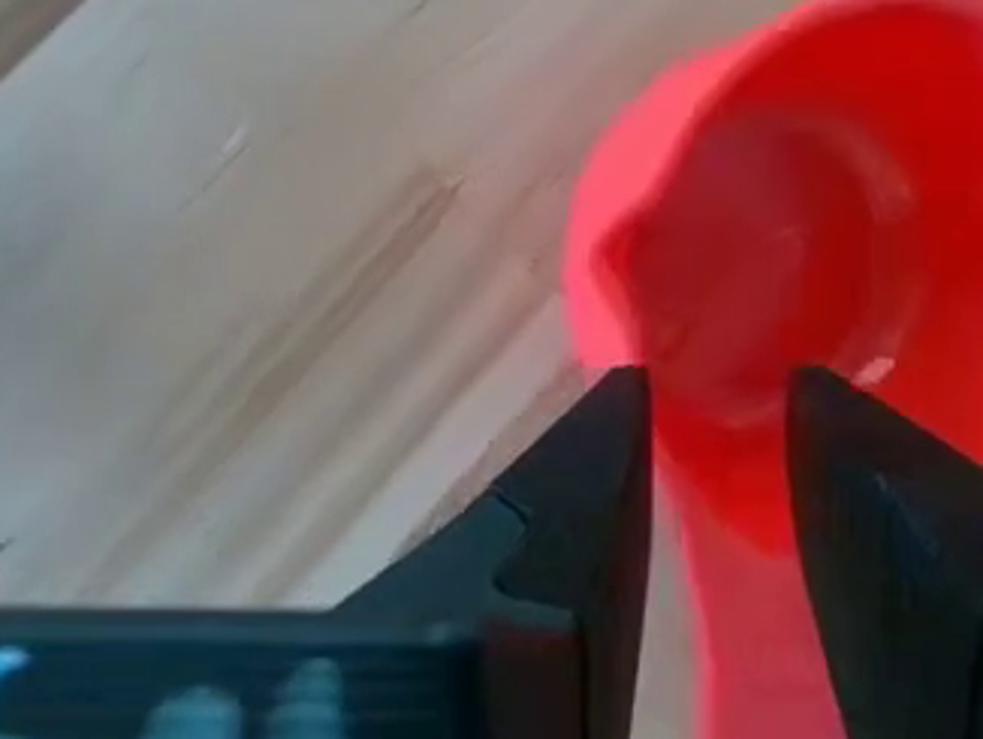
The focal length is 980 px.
what sideways move puts the gripper in line with the red cup? Round it. right by 3 cm
Along the approach axis only, how far from the fingertips to the red cup? Round it. roughly 6 cm
